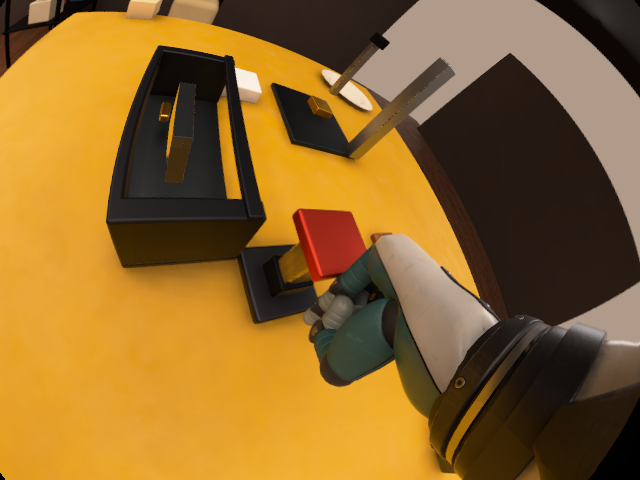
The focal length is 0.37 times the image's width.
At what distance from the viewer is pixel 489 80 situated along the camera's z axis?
3.35 m

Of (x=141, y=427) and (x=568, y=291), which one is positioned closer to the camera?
(x=141, y=427)

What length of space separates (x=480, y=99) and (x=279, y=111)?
5450 millimetres

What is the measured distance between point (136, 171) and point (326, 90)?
604 millimetres

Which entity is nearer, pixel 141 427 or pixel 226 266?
pixel 141 427

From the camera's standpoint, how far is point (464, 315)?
66 mm

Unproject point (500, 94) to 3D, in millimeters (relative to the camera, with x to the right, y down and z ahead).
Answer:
(3706, -2987, 3247)

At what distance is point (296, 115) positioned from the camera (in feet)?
1.38

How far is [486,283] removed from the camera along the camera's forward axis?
3189 mm

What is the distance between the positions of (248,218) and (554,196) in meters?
5.07

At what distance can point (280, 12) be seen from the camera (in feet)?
6.28

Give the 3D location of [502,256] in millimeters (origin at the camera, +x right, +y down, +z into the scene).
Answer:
(3531, 319, 3668)

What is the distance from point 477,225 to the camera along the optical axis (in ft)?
13.34

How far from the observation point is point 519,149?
3200 mm

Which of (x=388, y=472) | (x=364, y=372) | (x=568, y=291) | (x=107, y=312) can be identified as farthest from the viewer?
(x=568, y=291)

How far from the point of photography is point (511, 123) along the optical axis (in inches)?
126.80

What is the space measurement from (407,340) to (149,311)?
8.03 inches

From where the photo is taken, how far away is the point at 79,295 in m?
0.13

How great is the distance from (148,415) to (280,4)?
339.1 centimetres

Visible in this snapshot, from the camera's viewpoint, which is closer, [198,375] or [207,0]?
[198,375]

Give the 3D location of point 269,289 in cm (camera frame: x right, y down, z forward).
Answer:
(-5.0, 4.9, 22.8)

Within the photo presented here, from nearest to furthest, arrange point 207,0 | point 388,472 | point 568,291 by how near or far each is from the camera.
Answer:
point 388,472
point 207,0
point 568,291

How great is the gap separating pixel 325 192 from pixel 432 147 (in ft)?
17.67
